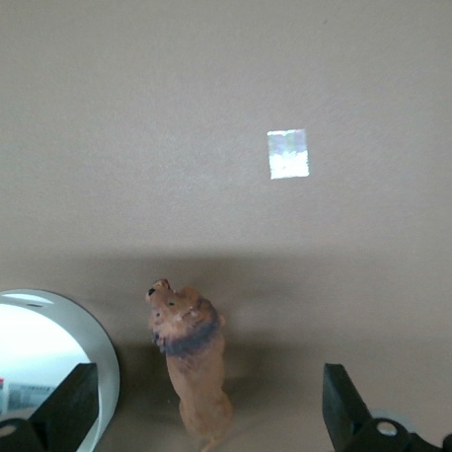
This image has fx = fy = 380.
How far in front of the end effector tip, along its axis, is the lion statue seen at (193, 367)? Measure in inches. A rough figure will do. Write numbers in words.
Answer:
One inch.
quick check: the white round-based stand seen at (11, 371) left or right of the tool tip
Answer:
Left.
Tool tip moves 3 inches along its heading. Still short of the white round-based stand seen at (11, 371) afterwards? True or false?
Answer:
False.
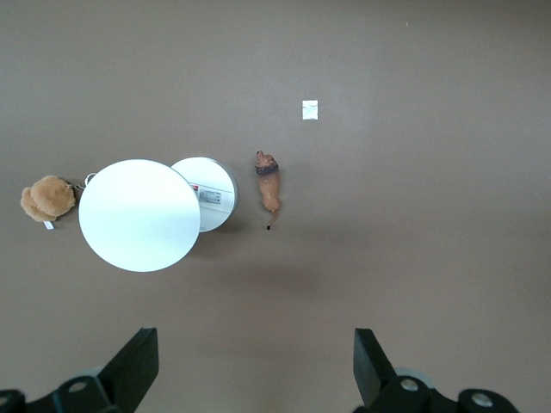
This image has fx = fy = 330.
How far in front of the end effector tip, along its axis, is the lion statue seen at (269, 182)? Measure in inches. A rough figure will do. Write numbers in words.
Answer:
Thirteen inches.
